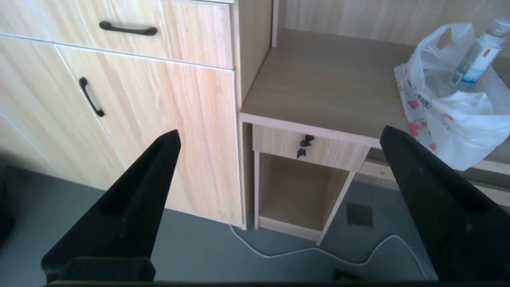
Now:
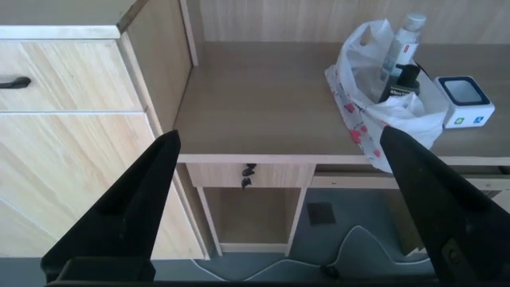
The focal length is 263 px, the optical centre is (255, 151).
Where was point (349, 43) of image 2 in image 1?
[425, 42]
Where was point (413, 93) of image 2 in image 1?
[483, 93]
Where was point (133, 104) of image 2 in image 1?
[226, 62]
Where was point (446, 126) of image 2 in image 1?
out of view
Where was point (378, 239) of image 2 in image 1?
[415, 253]
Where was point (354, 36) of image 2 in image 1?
[432, 36]
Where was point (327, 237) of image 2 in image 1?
[361, 237]
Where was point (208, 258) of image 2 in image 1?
[245, 228]
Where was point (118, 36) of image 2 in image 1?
[232, 1]
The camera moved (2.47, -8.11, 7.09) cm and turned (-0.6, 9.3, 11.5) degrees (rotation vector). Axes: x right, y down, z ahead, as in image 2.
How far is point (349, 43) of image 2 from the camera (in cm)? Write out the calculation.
In image 1: (425, 42)
Lens distortion: small
Corrected for the turn = (425, 42) rotated by (0.6, -9.3, -11.5) degrees = (348, 22)
Disparity in y = 22 − 43 = -21 px
Pixels from centre = 22 − 151 = -129 px
Depth = (focal length × move down − pixels from centre × move ahead) / disparity = (263 × (-8.11) − (-129) × 7.09) / (-21) = (-2132.93 − (-914.61)) / (-21) = -1218.32 / (-21) = 58.0 cm
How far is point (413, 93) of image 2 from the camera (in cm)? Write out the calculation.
In image 1: (483, 93)
Lens distortion: small
Corrected for the turn = (483, 93) rotated by (0.6, -9.3, -11.5) degrees = (404, 61)
Disparity in y = 61 − 93 = -32 px
Pixels from centre = 61 − 151 = -90 px
Depth = (focal length × move down − pixels from centre × move ahead) / disparity = (263 × (-8.11) − (-90) × 7.09) / (-32) = (-2132.93 − (-638.1)) / (-32) = -1494.83 / (-32) = 46.7 cm
